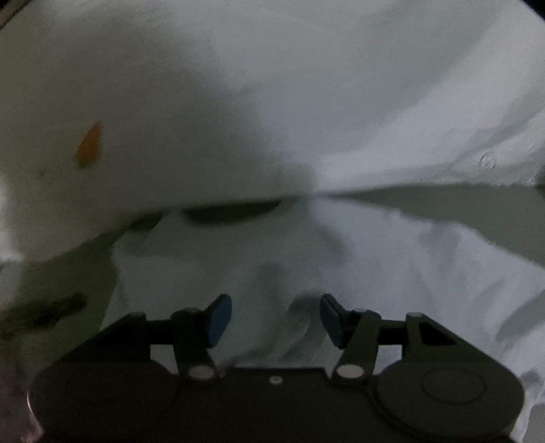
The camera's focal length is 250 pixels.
Q: Which has the lower depth value, the point at 235,173 or the point at 451,290?
A: point at 451,290
Q: Camera-to-point at 237,352 range in millimeters?
A: 212
Q: Straight-line distance, the point at 235,173 to the point at 237,352 in millimeters?
A: 181
Q: The point at 246,167 vs the point at 180,118: how much deeper into the scene is the first in millimeters?
A: 59
Q: What's the depth to the point at 174,143 in millimeters?
A: 222
Q: Tell me the distance between the camera and the point at 136,158. (Unit: millimeters)
A: 227
Q: Please determine how far apart the point at 451,290 and the point at 174,143 are. (Unit: millimeters)
A: 307
